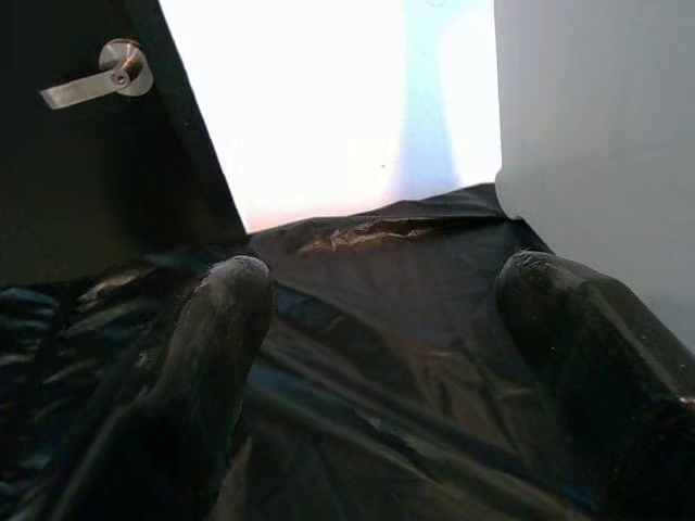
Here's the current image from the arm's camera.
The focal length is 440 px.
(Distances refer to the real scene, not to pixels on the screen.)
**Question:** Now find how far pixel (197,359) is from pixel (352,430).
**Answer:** Roughly 0.229 m in a straight line.

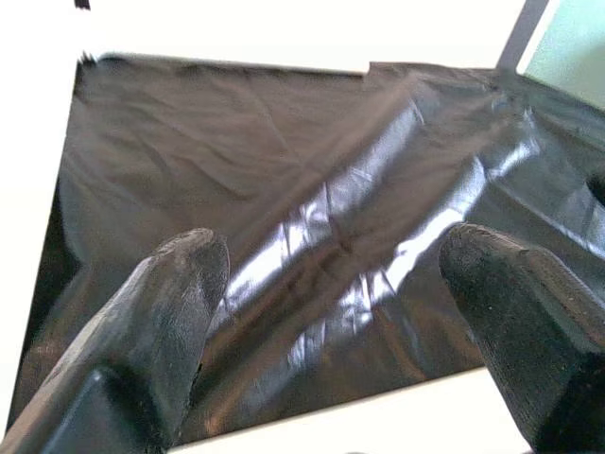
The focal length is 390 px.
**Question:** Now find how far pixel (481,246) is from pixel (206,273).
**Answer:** Roughly 0.061 m in a straight line.

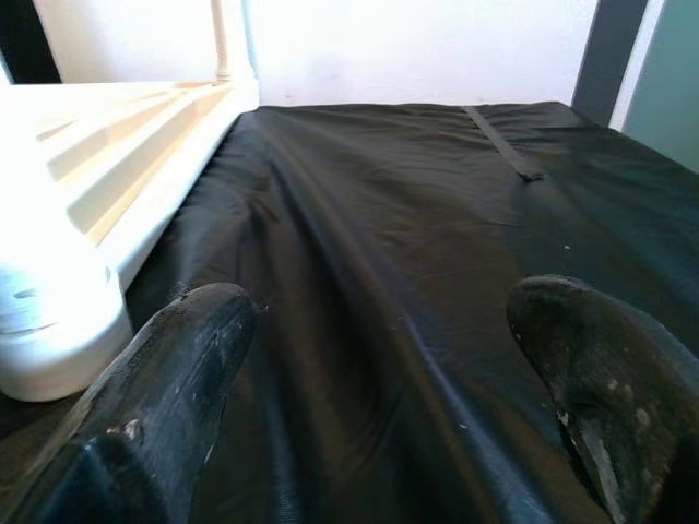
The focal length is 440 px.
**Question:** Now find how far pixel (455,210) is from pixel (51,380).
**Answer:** Roughly 0.265 m in a straight line.

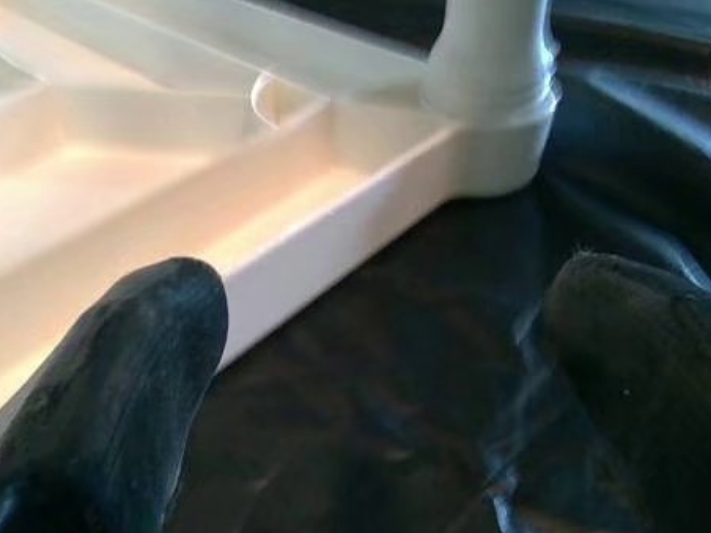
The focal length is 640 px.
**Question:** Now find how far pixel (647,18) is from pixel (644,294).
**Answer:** Roughly 0.398 m in a straight line.

